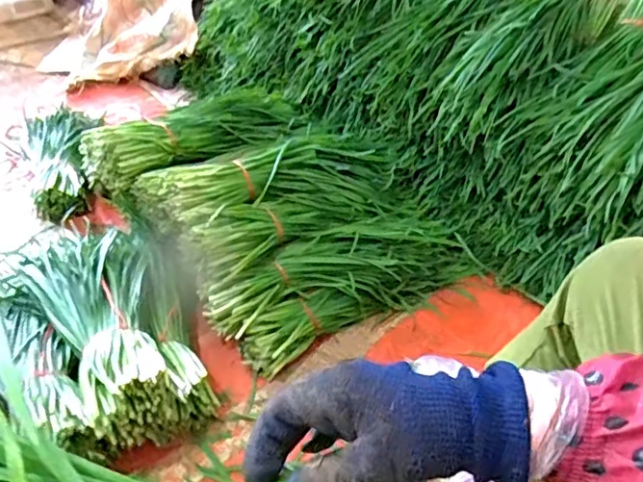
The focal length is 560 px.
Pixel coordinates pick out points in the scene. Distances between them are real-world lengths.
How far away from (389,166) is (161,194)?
474mm

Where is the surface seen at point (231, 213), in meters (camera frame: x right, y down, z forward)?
(-0.149, -0.046, 0.931)

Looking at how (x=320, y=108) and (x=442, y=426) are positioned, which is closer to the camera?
(x=442, y=426)

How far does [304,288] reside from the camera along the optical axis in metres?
0.952

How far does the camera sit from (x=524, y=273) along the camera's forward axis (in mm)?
1060

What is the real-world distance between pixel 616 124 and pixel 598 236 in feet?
0.618

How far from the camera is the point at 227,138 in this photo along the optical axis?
3.591 ft

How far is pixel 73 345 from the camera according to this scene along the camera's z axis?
80.2 cm

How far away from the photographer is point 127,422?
0.720 m

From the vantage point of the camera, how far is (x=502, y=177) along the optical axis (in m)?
1.049

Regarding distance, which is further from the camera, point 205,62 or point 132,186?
point 205,62

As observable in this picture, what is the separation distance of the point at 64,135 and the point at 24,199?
18.5 cm

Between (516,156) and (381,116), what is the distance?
28.8 centimetres

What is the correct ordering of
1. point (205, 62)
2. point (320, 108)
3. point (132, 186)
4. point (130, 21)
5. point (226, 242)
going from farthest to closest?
1. point (130, 21)
2. point (205, 62)
3. point (320, 108)
4. point (132, 186)
5. point (226, 242)

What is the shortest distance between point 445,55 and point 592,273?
26.47 inches

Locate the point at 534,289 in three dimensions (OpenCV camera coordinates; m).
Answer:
(0.399, 0.090, 1.046)

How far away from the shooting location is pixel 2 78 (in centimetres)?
174.1

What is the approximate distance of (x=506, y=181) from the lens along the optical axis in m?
1.047

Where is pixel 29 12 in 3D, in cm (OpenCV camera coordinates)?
(-109.4, -85.8, 212.1)

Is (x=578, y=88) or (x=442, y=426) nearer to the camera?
(x=442, y=426)

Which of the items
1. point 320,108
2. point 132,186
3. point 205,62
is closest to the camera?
point 132,186

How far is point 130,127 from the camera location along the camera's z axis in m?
1.013

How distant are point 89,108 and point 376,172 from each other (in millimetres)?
852
